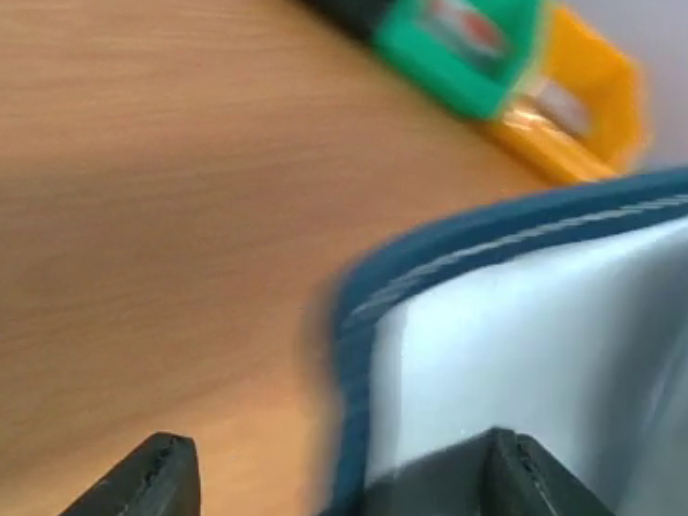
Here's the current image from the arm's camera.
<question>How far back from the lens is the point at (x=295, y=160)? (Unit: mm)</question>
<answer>~500 mm</answer>
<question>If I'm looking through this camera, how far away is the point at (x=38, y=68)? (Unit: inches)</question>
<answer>~16.8 in</answer>
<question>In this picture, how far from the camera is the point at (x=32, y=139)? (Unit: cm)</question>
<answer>~39.7 cm</answer>
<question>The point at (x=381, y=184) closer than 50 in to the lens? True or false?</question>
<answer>true</answer>
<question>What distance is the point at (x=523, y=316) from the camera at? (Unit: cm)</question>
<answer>~10.2 cm</answer>
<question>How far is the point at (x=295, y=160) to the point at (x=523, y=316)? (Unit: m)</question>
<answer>~0.410 m</answer>
